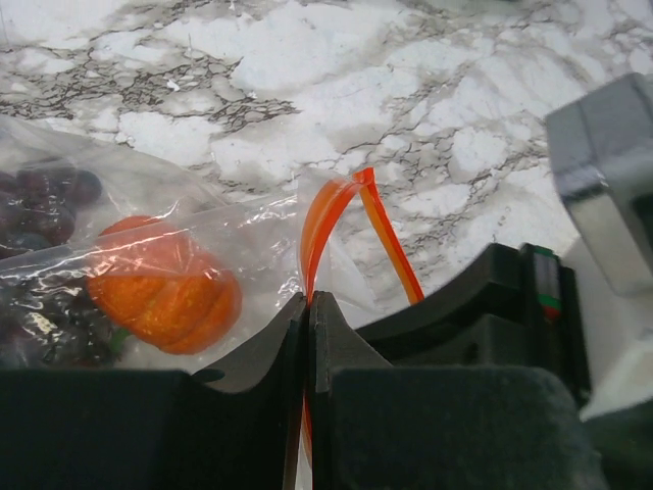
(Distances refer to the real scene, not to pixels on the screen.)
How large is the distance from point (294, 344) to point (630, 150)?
0.270 feet

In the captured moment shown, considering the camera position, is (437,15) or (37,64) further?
(437,15)

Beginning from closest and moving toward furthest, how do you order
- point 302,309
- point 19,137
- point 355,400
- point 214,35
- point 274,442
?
point 355,400 < point 274,442 < point 302,309 < point 19,137 < point 214,35

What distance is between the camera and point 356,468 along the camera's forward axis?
0.029 meters

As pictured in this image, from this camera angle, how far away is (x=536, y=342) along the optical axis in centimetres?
11.0

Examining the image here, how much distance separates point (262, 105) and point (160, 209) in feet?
0.370

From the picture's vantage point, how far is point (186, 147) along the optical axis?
0.269 m

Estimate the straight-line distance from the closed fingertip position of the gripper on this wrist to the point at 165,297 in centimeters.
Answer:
8.7

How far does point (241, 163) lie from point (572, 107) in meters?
0.220

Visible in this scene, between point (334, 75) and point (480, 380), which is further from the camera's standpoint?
point (334, 75)

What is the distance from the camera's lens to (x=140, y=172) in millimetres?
252

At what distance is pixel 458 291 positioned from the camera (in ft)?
0.461

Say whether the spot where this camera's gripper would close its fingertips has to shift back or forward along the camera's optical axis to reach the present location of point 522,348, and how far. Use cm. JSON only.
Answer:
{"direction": "back", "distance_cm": 4.0}

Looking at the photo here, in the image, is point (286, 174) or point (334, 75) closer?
point (286, 174)

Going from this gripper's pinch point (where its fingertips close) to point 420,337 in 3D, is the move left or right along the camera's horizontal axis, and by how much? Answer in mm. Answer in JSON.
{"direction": "right", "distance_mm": 41}

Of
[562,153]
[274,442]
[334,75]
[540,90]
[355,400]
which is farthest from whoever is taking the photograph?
[540,90]

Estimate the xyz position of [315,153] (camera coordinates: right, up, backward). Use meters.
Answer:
(-0.011, 0.073, -0.304)

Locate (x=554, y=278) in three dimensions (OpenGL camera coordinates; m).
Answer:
(0.073, -0.009, -0.128)

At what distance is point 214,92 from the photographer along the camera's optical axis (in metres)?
0.285

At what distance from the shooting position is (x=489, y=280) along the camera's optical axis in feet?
0.409

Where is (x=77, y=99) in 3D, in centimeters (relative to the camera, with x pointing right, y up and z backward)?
(-16.0, 9.5, -25.0)

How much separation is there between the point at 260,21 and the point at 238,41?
2.8cm

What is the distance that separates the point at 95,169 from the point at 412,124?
0.246 m

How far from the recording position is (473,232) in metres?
0.344

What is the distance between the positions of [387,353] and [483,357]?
5.6 centimetres

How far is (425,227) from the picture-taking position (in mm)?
327

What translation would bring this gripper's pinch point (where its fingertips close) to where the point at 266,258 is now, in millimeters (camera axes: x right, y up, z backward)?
(-35, 13, -120)
